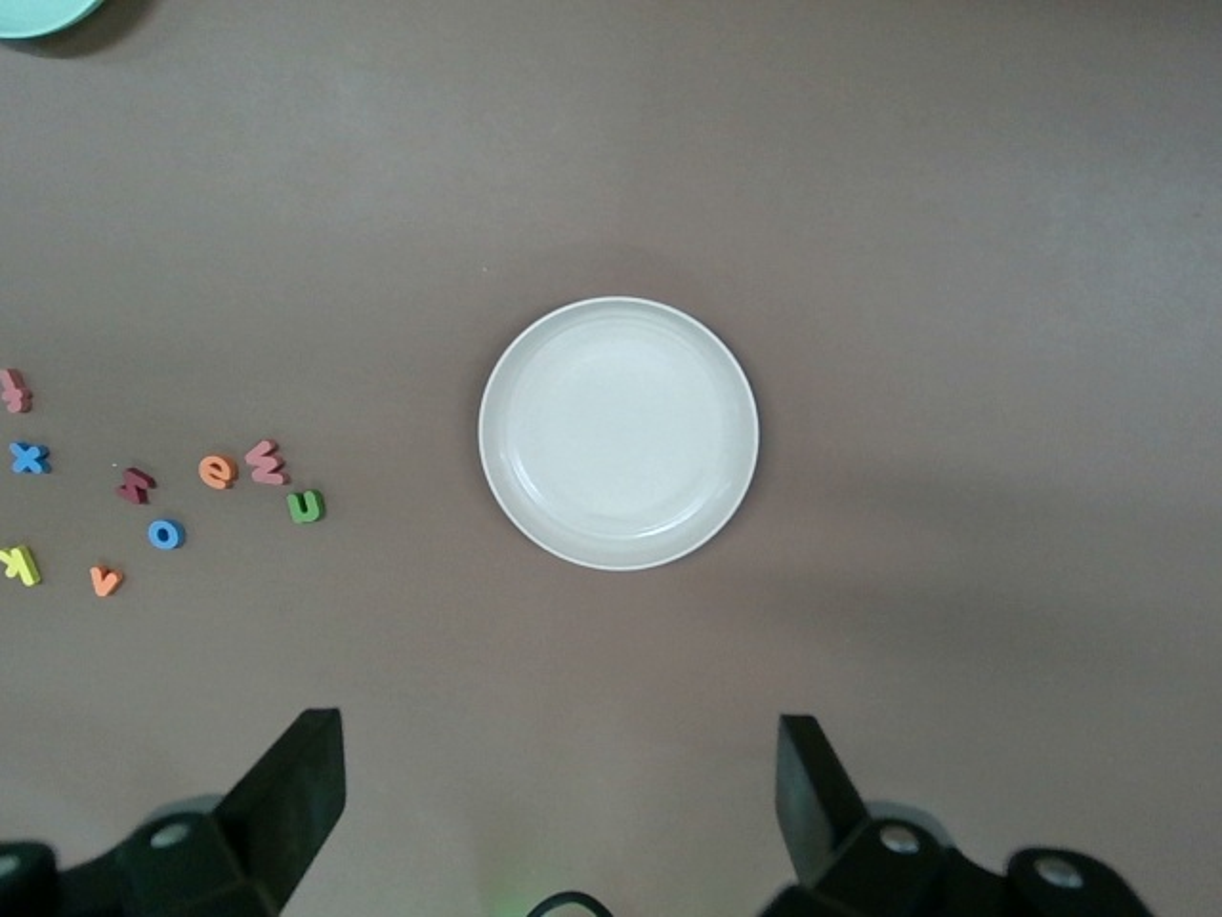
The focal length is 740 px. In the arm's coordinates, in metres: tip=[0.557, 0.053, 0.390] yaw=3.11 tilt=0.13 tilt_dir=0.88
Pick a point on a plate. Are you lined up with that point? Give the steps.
Plate: pixel (617, 411)
Where the gripper would land: (638, 427)
Gap right in the picture: about -0.015 m
Gap up in the picture: about 0.013 m
Picture right, in the arm's axes = (cos(yaw), sin(yaw)) = (cos(3.11), sin(3.11)) = (-1.000, 0.032)
Picture up, in the arm's axes = (-sin(yaw), cos(yaw)) = (-0.032, -1.000)
Move = gap right * picture right + gap up * picture up = -0.015 * (-1.000, 0.032) + 0.013 * (-0.032, -1.000) = (0.015, -0.013) m
New position = tip + move = (0.557, 0.053) + (0.015, -0.013) = (0.572, 0.040) m
Distance to move = sqrt(0.015^2 + (-0.013)^2) = 0.01985 m
Lined up (within 0.02 m)? 0.01985 < 0.02, so yes
